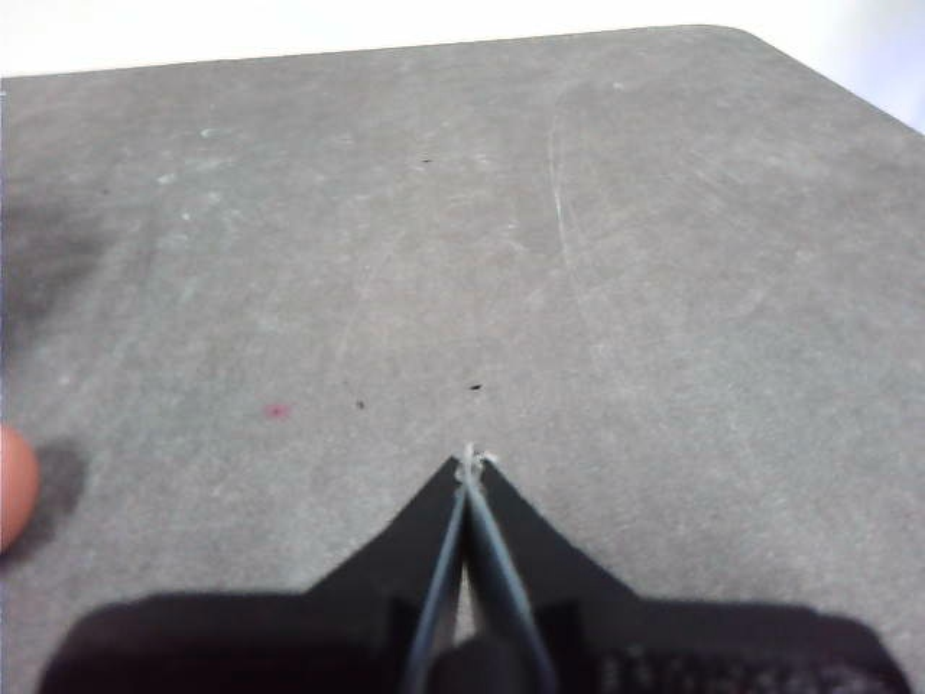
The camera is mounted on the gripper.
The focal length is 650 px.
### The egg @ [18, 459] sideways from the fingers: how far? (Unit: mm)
left by 164

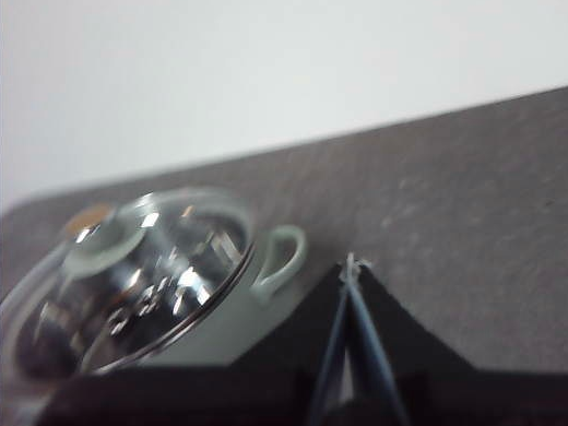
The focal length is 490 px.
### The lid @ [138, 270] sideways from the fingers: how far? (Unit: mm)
left by 210

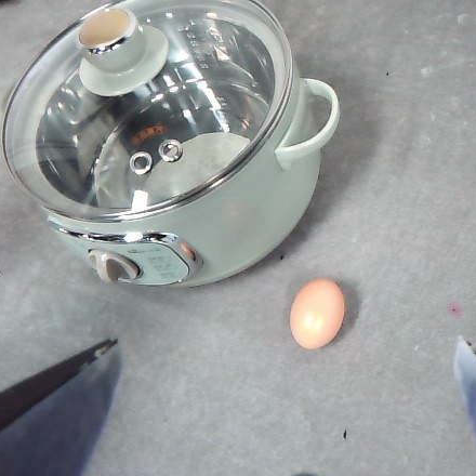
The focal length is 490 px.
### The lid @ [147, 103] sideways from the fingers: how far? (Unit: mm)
left by 142

